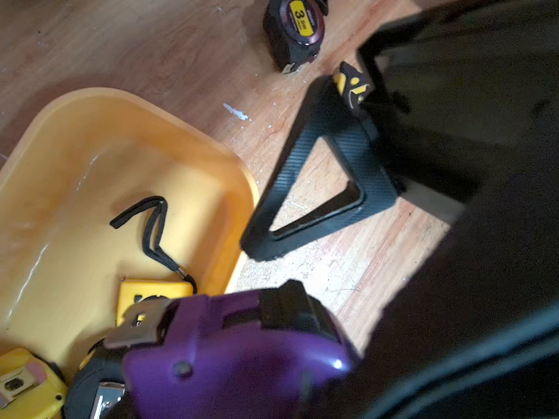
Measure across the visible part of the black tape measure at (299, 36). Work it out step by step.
Actual size ≈ 5.7 cm
Edge pixels: (268, 36), (323, 36)
Apparent size = 323 − 268 = 55 px
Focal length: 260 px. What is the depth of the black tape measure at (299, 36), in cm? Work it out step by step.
Distance from the camera = focal length × actual size / apparent size = 260 × 5.7 / 55 = 26.9 cm
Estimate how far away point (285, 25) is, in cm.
25.8
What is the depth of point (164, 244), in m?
0.247
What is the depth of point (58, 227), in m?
0.223
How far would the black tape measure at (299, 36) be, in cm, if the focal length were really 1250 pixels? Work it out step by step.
Distance from the camera = focal length × actual size / apparent size = 1250 × 5.7 / 55 = 129.5 cm
